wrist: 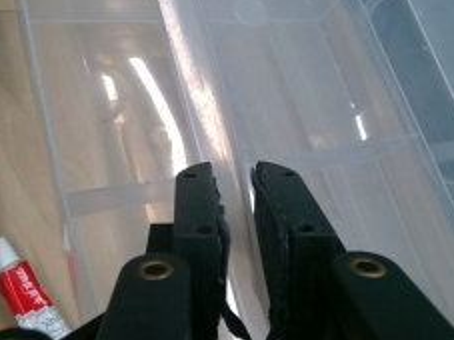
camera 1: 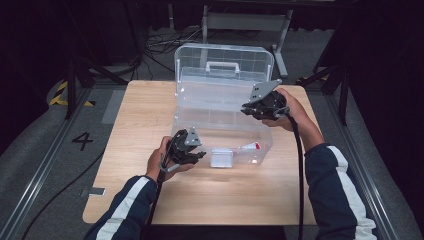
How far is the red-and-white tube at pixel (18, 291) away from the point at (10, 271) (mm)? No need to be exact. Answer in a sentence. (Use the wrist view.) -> Going straight from the red-and-white tube at pixel (18, 291) to the point at (10, 271) covers 12 millimeters.
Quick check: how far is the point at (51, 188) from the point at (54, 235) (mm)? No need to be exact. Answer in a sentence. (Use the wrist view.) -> The distance separating the point at (51, 188) and the point at (54, 235) is roughly 30 millimeters.
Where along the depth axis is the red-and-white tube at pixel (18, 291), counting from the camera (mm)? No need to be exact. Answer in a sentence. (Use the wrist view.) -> Measured from the camera, the red-and-white tube at pixel (18, 291) is 224 millimeters away.
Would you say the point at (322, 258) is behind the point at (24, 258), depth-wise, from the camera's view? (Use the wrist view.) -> no
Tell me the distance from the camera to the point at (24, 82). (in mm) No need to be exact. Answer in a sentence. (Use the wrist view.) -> The point at (24, 82) sits 287 millimeters from the camera.
